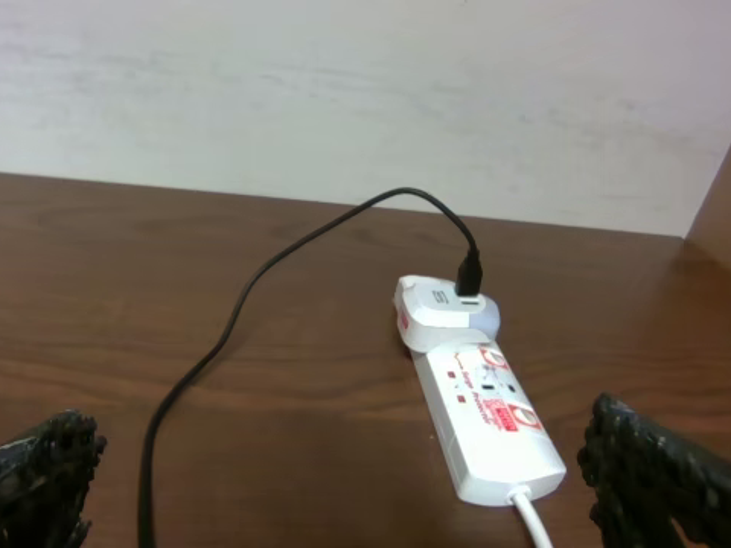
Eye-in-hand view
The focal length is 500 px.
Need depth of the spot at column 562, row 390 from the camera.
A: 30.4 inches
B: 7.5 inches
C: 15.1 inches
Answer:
C
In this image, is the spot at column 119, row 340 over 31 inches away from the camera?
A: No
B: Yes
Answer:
A
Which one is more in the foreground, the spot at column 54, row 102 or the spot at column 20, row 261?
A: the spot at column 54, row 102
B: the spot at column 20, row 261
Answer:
B
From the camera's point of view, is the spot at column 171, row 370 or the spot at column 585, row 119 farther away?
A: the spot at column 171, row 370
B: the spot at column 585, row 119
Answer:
B
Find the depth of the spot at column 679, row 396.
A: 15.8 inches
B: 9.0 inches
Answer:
A
